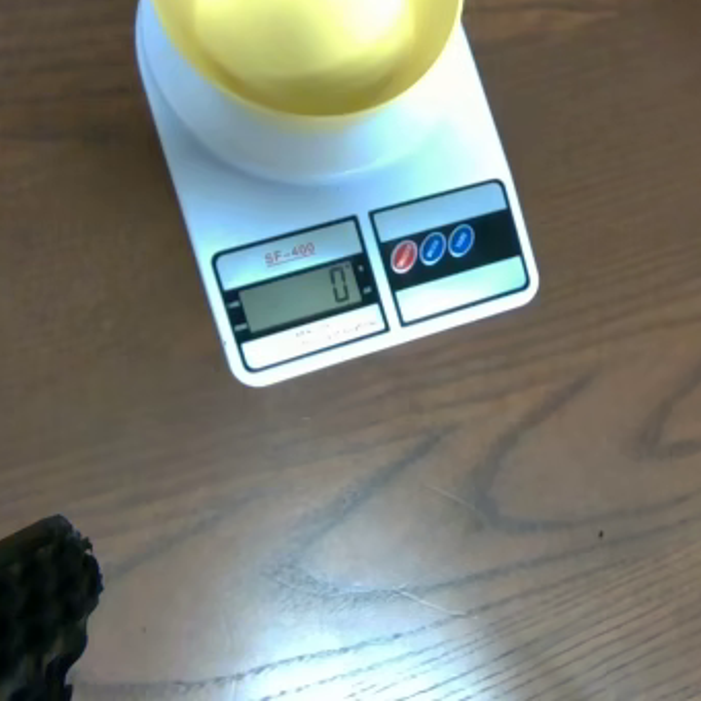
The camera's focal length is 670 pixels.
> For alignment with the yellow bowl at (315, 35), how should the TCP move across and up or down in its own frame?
Left: 4.3 cm and up: 6.0 cm
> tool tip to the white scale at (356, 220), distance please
23.0 cm
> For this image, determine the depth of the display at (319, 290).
30.4 cm
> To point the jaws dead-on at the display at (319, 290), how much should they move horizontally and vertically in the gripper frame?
Left: 4.3 cm and down: 4.5 cm
